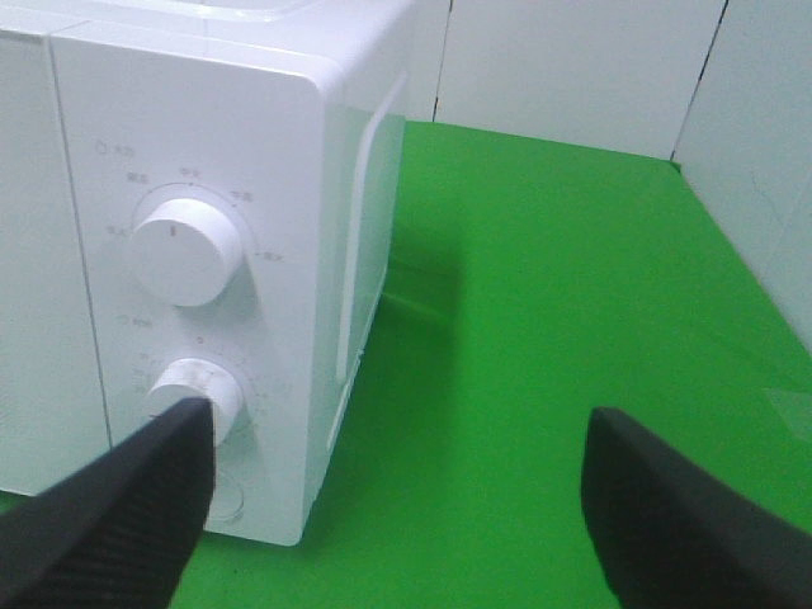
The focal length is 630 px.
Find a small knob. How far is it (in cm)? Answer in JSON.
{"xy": [190, 377], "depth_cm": 25.7}
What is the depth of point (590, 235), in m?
0.718
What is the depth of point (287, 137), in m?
0.218
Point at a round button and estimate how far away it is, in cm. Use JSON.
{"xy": [184, 248], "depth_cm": 22.5}
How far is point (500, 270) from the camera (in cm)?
61.9
